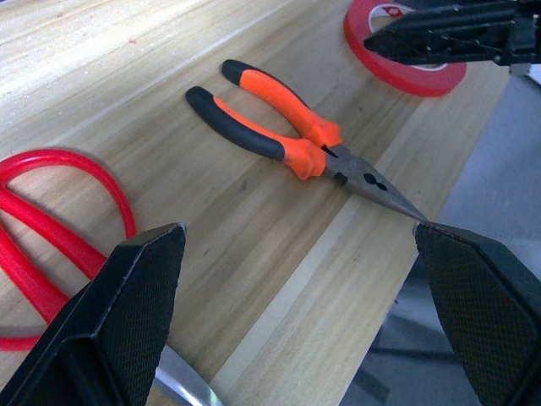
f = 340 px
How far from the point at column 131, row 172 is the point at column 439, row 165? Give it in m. I get 0.218 meters.
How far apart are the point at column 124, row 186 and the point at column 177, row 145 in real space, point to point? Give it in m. Estimated: 0.040 meters.
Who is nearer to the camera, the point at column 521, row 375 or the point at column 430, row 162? The point at column 521, row 375, by the look of it.
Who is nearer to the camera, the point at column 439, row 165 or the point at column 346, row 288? The closer one is the point at column 346, row 288.
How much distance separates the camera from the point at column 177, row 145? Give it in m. About 0.199 meters.
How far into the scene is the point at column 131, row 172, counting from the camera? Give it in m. About 0.184 meters from the camera.
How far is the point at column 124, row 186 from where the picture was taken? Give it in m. It's about 0.178 meters away.
